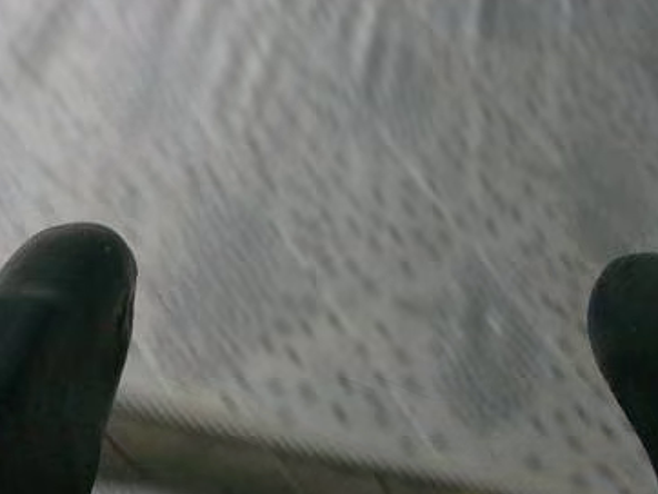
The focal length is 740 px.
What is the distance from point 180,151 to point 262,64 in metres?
0.091

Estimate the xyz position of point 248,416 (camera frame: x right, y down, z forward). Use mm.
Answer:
(-42, 88, 384)

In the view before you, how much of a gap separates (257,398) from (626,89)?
379mm

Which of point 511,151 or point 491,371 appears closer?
point 491,371

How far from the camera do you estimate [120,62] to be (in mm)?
467

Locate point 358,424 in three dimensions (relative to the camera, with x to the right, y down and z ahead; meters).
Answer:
(0.016, 0.094, 0.394)

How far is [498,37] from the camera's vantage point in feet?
1.837

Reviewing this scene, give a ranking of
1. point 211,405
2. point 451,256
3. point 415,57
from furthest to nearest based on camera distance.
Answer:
point 415,57 → point 451,256 → point 211,405

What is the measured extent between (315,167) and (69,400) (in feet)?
1.283

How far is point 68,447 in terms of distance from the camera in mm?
78

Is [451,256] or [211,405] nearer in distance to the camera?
[211,405]

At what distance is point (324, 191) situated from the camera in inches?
17.96

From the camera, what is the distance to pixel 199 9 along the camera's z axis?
1.650 feet

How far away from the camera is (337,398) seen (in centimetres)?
39.8

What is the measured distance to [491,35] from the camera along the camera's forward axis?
0.559m

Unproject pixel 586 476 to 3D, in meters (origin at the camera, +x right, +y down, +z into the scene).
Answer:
(0.142, 0.127, 0.409)

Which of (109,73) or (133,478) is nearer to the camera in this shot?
(133,478)

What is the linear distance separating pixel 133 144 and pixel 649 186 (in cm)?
35.6

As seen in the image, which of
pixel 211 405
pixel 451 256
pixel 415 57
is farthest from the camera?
pixel 415 57

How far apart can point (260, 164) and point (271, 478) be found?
18.6cm

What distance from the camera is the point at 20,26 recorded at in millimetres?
464

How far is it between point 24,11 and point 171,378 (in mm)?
265

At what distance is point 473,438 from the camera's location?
1.326ft
